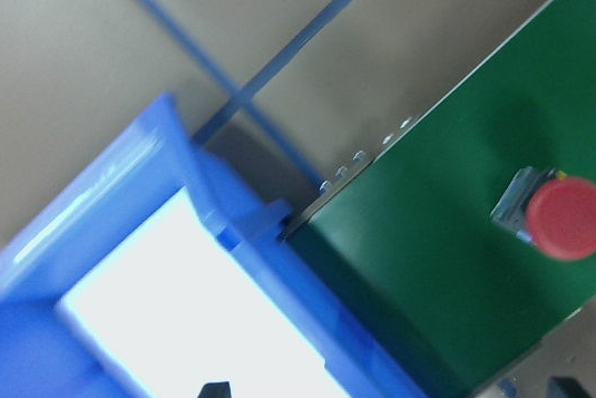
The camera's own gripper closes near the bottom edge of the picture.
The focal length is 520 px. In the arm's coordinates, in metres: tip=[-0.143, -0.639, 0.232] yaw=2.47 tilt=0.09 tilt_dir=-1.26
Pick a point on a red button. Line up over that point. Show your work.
Red button: pixel (568, 215)
Spot straight below the gripper: (386, 282)
Offset right in the image ≈ 0.084 m
Offset up in the image ≈ 0.047 m
Image right, in the arm's axes = (cos(yaw), sin(yaw)) = (cos(2.47), sin(2.47)) = (-0.783, 0.622)
Image up, in the arm's axes = (-sin(yaw), cos(yaw)) = (-0.622, -0.783)
Move = offset right × image right + offset up × image up = 0.084 × (-0.783, 0.622) + 0.047 × (-0.622, -0.783) = (-0.095, 0.015) m
Goal = tip + move = (-0.143, -0.639) + (-0.095, 0.015) = (-0.238, -0.624) m
Length of the move = √((-0.095)² + 0.015²) = 0.096 m
Lined up before moving (within 0.02 m)? 0.096 ≥ 0.02, so no
